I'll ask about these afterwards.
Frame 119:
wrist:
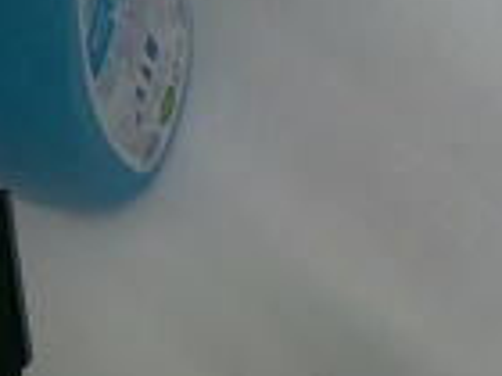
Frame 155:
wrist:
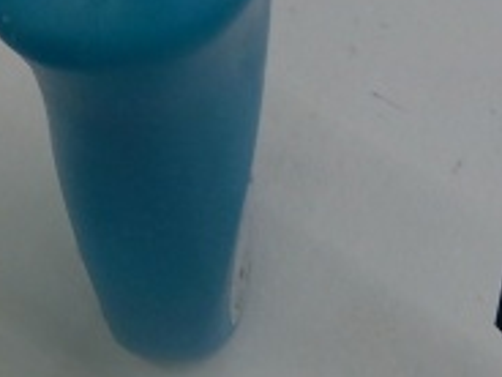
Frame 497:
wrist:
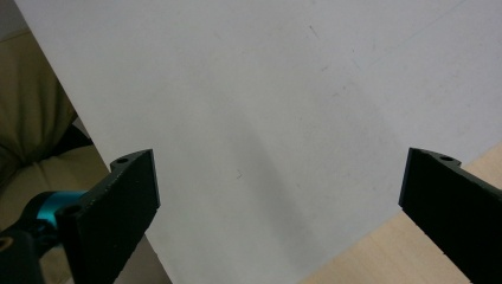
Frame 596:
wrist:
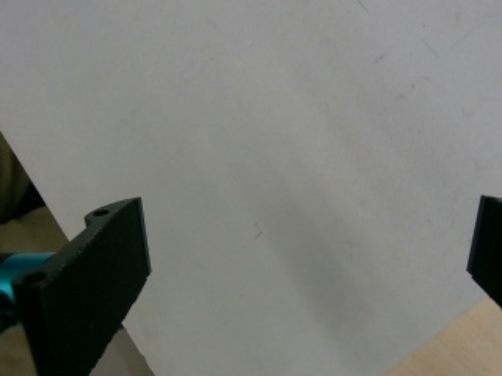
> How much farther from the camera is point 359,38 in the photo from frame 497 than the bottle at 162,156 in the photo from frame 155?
14.8 cm
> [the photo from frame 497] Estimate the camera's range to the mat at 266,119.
Around 24.1 cm
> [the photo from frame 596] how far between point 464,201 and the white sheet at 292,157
Around 10.2 cm
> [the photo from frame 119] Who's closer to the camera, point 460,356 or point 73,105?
Point 73,105
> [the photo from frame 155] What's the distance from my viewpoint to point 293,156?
Around 24.1 cm
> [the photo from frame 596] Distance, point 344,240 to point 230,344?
Around 9.0 cm
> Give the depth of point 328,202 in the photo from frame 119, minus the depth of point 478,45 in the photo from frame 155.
-6.3 cm
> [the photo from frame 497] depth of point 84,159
Around 39.9 cm
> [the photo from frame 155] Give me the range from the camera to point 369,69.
Around 26.8 cm
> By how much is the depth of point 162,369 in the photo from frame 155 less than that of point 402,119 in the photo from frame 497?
4.4 cm
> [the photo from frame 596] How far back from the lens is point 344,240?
Around 19.6 cm
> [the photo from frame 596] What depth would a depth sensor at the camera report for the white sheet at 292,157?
Around 20.6 cm
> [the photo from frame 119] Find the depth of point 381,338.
Around 20.8 cm
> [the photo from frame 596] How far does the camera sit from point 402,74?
Around 20.1 cm
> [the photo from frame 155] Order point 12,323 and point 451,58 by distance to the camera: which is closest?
Point 12,323
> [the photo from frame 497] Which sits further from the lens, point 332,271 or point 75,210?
Point 332,271
